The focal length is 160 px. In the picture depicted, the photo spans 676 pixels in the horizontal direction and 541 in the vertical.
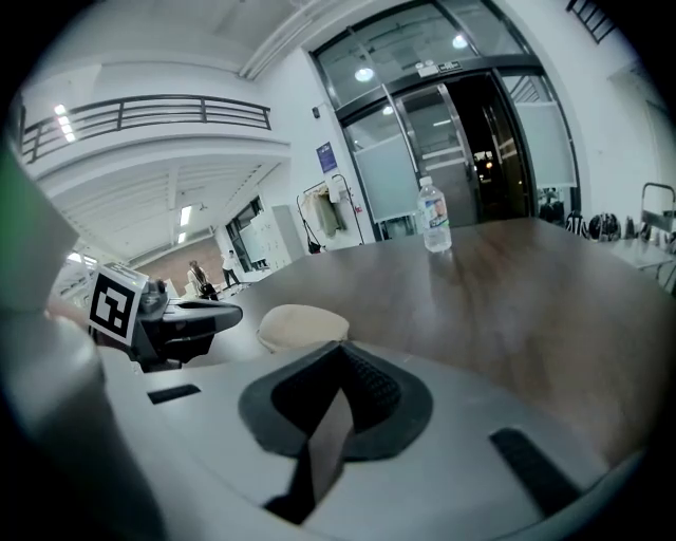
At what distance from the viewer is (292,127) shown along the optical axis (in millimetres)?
2377

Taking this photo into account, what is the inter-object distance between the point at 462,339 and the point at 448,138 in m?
2.712

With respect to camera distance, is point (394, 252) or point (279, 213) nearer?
point (394, 252)

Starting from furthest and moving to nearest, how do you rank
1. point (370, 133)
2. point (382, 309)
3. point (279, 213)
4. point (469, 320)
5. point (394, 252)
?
point (279, 213) → point (370, 133) → point (394, 252) → point (382, 309) → point (469, 320)

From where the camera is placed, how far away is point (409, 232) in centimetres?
259.7

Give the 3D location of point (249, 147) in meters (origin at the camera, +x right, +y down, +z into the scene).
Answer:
(-1.457, -1.911, 2.024)

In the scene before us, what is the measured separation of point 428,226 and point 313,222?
8.293 feet

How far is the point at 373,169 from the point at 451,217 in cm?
145.0

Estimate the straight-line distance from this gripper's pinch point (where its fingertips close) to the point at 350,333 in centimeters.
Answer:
13.2

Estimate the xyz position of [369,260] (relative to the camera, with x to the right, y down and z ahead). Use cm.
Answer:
(9.7, -1.7, 52.4)

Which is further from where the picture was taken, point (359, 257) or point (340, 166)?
point (340, 166)

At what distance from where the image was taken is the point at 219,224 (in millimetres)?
5488

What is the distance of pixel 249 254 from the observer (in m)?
5.628

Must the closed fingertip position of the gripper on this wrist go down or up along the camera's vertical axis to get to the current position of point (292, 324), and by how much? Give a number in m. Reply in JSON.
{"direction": "down", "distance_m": 0.028}

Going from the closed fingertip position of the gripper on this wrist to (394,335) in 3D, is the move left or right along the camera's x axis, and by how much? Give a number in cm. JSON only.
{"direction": "right", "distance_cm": 7.8}

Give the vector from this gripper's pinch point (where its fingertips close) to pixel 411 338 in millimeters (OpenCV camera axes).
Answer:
(95, 38, 72)

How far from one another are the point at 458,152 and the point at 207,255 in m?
8.120

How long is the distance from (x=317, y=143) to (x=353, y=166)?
0.746 metres

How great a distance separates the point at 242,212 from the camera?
4891 millimetres

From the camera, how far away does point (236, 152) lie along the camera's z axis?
1.861m

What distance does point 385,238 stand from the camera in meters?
2.897

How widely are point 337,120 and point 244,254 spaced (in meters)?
5.466

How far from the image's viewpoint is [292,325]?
20.5 centimetres

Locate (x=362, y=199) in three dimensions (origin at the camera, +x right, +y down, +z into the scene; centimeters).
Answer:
(38.6, -112.7, 257.4)

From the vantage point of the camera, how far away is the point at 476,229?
45.9cm

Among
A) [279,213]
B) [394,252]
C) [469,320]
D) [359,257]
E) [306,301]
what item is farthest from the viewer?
[279,213]

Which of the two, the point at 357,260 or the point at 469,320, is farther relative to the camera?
the point at 357,260
